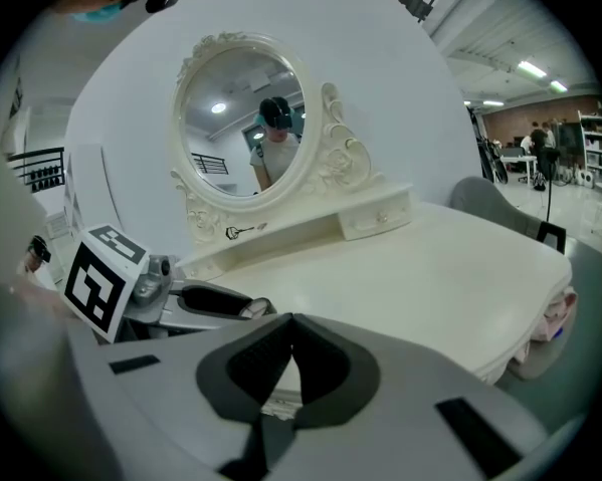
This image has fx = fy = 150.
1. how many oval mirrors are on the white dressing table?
there is one oval mirror on the dressing table.
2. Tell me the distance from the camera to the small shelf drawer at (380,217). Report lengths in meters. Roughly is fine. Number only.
0.31
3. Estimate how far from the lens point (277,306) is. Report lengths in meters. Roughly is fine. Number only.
0.23
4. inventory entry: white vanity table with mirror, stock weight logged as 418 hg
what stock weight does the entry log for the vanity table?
the entry logs a stock weight of 418 hg.
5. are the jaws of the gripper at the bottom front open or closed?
they look closed or very nearly closed, with the tips about together.
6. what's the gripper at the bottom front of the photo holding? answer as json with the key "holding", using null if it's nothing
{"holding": null}
